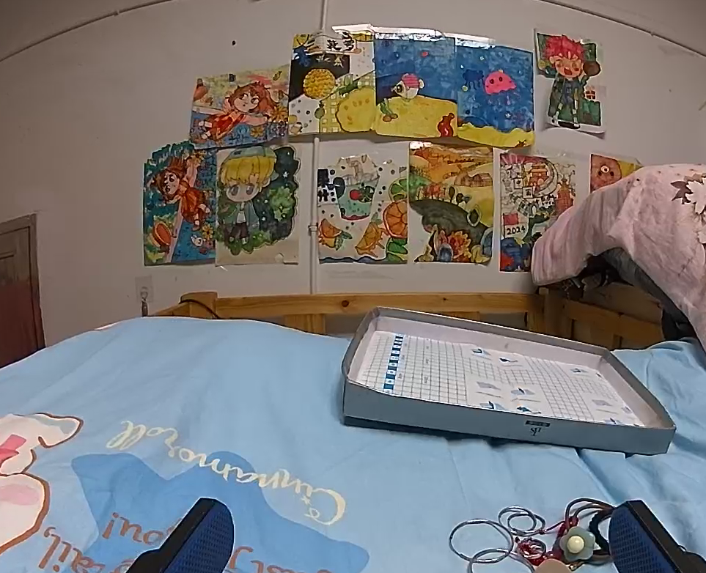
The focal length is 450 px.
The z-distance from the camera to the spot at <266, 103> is 1.28 m.
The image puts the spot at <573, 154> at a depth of 1.29 m.
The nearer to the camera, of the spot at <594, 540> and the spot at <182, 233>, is the spot at <594, 540>.
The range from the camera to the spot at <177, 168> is 1.30 m.
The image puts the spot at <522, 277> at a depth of 1.33 m.
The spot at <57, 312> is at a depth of 1.34 m.
